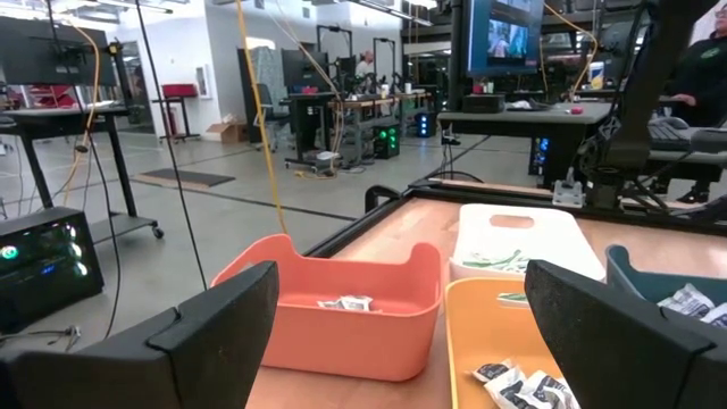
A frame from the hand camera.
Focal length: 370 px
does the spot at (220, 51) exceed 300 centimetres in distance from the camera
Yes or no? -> yes
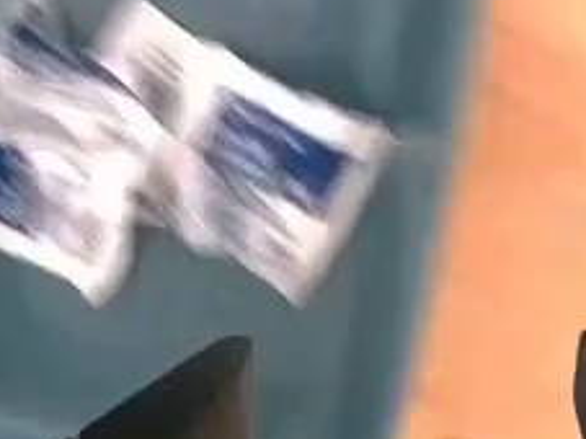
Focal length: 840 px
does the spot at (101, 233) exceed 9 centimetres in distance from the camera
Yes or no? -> yes
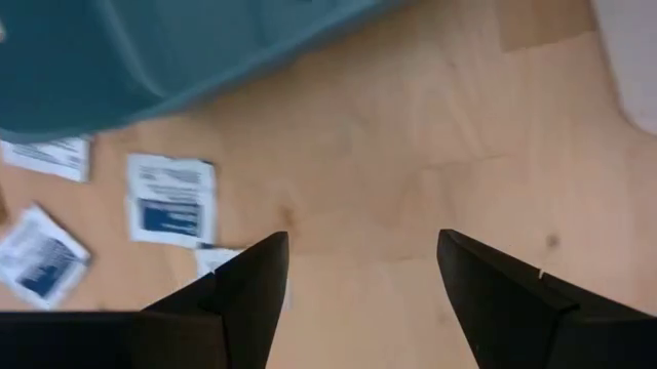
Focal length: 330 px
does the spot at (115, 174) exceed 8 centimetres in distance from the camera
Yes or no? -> yes
